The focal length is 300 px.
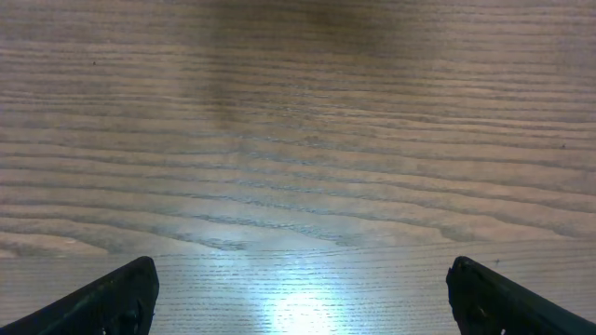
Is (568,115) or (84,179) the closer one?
(84,179)

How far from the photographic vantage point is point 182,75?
0.199 m

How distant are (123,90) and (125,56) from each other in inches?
0.87

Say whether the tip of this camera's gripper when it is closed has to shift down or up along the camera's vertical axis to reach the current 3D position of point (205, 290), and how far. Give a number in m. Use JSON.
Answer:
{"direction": "down", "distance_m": 0.056}

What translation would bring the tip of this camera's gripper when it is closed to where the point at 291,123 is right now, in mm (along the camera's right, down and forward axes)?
(-6, -64, 113)

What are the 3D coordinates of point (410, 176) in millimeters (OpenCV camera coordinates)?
(80, 6, 220)

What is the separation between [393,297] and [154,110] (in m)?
0.221

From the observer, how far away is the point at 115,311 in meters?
0.079

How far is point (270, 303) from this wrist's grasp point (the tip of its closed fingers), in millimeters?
148

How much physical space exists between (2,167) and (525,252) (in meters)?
0.382

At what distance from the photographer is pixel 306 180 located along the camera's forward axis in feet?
0.704

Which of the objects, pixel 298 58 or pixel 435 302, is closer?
pixel 298 58

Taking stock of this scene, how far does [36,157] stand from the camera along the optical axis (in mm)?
198

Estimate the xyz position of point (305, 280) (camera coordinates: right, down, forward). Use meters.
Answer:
(0.004, 0.084, 0.224)

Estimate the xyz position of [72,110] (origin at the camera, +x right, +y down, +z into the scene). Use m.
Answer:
(-0.150, -0.038, 0.196)

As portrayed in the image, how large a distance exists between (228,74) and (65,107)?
108mm

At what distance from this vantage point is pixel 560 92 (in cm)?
22.2

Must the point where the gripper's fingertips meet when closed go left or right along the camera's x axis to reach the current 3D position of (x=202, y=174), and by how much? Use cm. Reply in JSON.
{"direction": "left", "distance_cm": 6.7}

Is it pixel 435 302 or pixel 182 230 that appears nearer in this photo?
pixel 182 230

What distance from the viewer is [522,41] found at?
0.703 feet

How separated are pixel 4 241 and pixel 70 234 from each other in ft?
0.139

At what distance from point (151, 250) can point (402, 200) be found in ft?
0.604

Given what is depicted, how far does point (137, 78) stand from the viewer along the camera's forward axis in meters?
0.197

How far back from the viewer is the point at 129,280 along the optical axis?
0.084 metres

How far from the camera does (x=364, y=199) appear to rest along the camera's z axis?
0.220 metres
